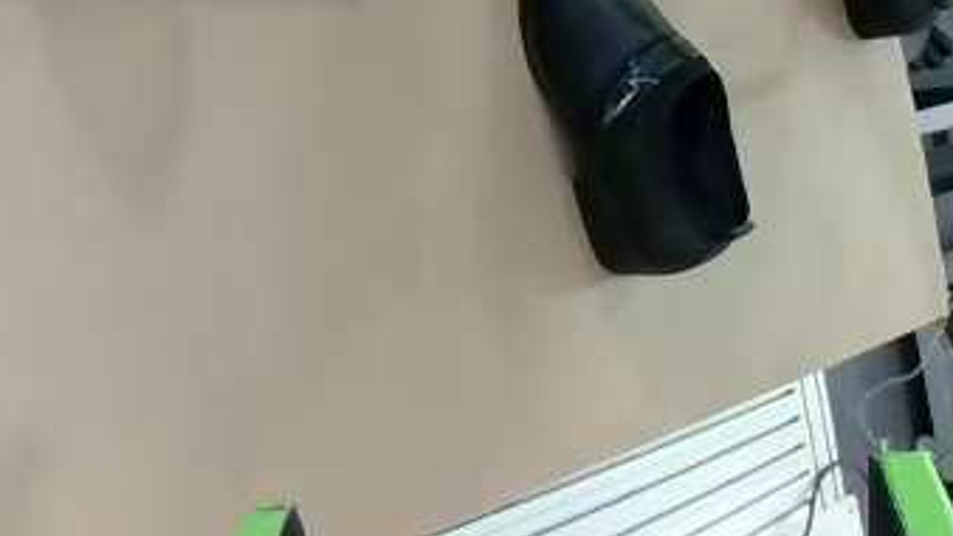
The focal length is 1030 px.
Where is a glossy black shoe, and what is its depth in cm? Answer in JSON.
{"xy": [638, 105], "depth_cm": 61.9}
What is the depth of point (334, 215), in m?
0.541
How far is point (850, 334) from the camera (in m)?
0.892
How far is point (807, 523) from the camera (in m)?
1.021
